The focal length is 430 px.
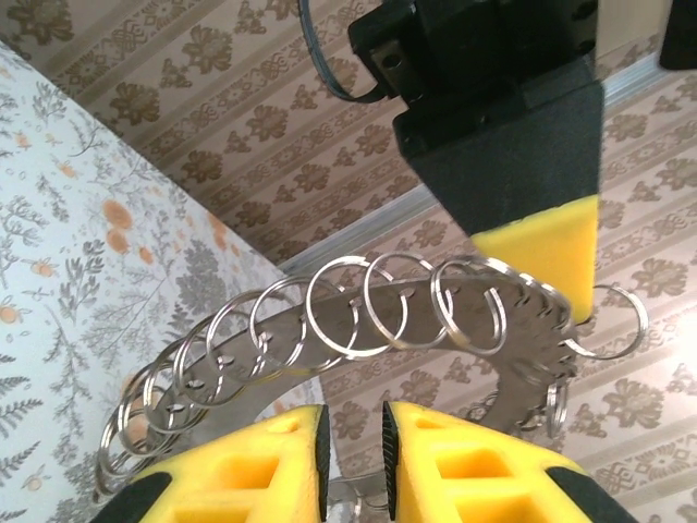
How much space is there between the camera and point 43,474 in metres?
0.29

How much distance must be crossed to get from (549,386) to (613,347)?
1.898 ft

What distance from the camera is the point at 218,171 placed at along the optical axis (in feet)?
2.45

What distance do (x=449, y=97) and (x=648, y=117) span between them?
819 millimetres

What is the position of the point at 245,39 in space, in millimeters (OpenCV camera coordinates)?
(-150, -313, 597)

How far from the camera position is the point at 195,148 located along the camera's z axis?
0.70m

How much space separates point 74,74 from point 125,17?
11.0 cm

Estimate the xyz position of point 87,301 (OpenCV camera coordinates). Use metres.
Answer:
(-0.247, 0.038, 0.395)

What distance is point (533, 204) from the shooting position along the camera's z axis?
0.390ft

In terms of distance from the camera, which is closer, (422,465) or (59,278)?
(422,465)

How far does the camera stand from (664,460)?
1.735ft

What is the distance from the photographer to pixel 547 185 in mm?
118

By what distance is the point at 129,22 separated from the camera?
0.55m

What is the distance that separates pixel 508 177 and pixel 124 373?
1.287 feet

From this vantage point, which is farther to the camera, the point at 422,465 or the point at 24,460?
the point at 24,460

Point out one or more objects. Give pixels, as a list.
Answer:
- keyring (522, 354)

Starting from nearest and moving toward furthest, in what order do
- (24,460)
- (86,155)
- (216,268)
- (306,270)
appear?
(24,460), (86,155), (216,268), (306,270)

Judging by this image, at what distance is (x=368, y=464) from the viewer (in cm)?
70.1
